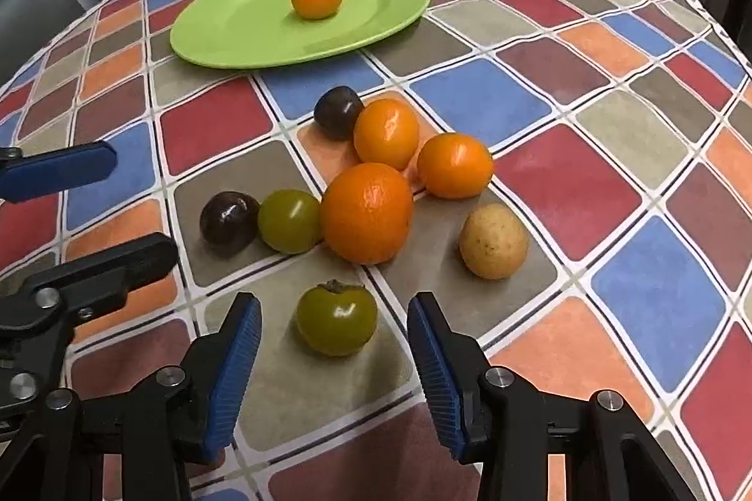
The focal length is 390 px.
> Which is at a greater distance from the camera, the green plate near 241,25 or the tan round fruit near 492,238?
green plate
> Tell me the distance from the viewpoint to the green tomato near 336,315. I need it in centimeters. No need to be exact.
13
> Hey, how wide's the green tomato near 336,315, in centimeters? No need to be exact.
3
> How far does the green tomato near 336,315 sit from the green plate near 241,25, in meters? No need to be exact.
0.27
